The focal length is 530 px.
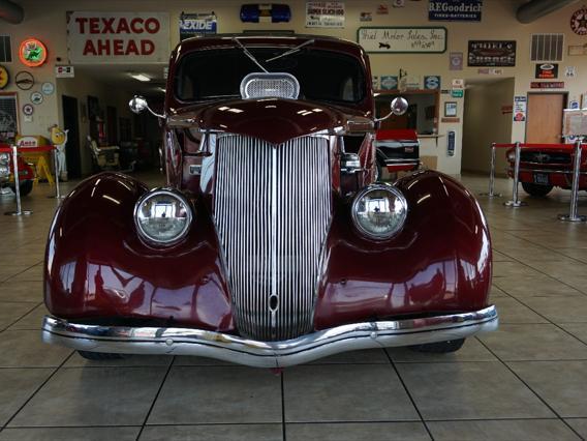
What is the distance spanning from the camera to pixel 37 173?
1311 centimetres

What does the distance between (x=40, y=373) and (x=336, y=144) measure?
1819mm

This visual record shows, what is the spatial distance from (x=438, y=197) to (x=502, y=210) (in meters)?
6.59

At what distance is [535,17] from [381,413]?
47.7ft

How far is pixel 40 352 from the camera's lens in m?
2.85

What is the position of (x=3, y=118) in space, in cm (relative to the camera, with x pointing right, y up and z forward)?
(-781, 274, 1418)

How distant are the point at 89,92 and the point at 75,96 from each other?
1459 mm

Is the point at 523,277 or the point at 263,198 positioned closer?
the point at 263,198

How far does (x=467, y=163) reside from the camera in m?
19.8

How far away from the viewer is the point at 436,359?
2.76 m

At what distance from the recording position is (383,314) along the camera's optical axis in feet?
7.04

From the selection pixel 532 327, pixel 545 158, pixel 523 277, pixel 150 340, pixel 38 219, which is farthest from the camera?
pixel 545 158

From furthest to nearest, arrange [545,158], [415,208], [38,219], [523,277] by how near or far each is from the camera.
[545,158]
[38,219]
[523,277]
[415,208]

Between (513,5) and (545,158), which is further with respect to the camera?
(513,5)

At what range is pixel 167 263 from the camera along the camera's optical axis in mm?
2116

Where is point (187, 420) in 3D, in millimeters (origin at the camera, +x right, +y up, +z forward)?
(-431, -814, 2160)

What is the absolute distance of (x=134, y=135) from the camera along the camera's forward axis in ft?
78.1

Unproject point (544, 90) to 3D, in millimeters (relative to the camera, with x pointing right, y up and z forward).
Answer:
(7009, 3630, 15090)

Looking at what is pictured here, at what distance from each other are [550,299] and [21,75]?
1441cm

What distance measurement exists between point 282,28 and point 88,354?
516 inches

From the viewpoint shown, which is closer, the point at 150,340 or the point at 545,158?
the point at 150,340

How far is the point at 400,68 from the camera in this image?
48.2 feet

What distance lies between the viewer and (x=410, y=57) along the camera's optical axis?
1468 cm
